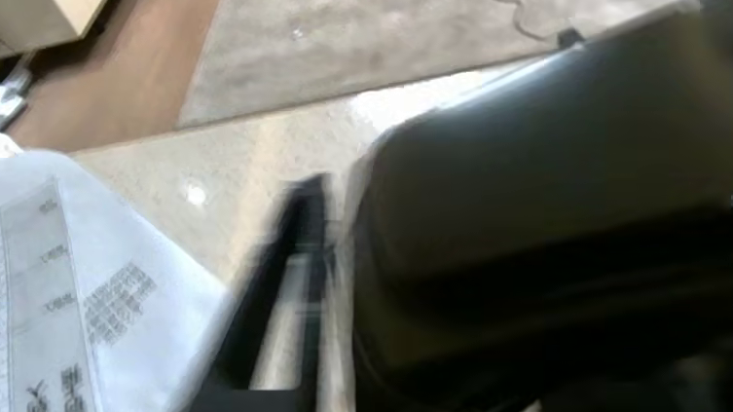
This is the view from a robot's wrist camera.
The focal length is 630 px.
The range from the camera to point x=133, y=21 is 247 cm.
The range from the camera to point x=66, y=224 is 38 cm.
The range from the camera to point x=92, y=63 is 234 cm.
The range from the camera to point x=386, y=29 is 188 cm.
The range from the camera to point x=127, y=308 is 32 cm.
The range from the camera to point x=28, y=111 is 222 cm.
